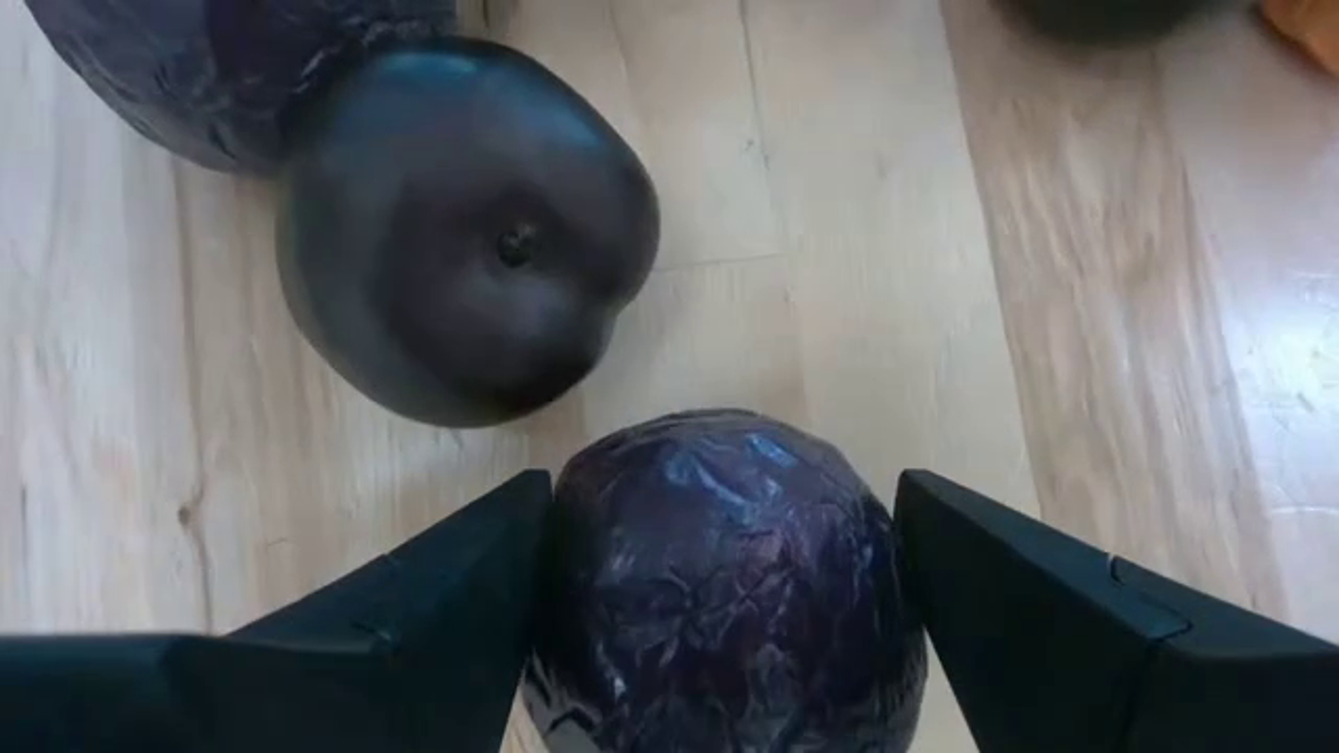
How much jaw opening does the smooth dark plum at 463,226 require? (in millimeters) Somewhere near 50 millimeters.
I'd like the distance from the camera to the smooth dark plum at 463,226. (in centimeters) About 9 centimeters.
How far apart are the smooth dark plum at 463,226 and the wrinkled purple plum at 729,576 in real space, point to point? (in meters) The distance is about 0.06 meters.
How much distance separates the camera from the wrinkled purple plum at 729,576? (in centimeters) The wrinkled purple plum at 729,576 sits about 8 centimeters away.
